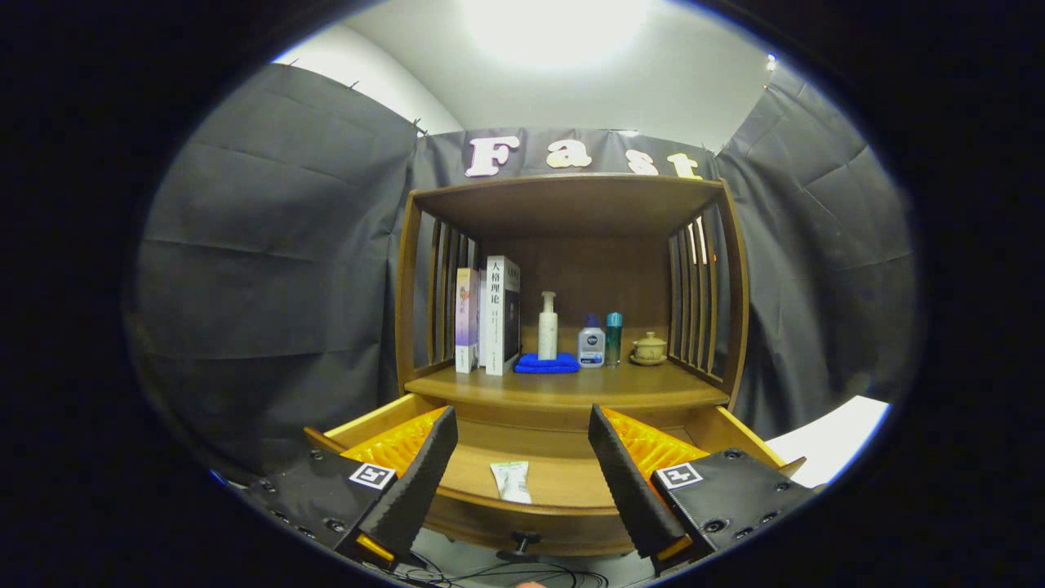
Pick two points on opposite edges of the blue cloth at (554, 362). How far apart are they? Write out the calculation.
Physical span ≈ 12.4 cm
Opposite edges: (517, 362), (578, 362)
Apparent span = 578 - 517 = 61 px
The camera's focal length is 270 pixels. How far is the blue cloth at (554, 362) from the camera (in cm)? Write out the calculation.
Distance from the camera = focal length * physical span / apparent span = 270 * 12.4 / 61 = 54.9 cm
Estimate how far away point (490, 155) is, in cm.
120.8
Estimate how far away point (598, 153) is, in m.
1.224
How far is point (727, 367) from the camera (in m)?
0.319
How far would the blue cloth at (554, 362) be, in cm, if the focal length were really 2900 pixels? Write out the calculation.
Distance from the camera = focal length * physical span / apparent span = 2900 * 12.4 / 61 = 589.5 cm
